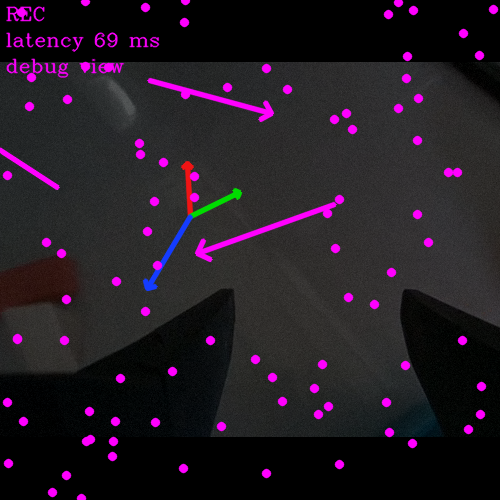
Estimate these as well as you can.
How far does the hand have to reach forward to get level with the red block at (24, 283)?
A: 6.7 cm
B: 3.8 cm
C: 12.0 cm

C

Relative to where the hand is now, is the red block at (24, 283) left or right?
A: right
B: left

B

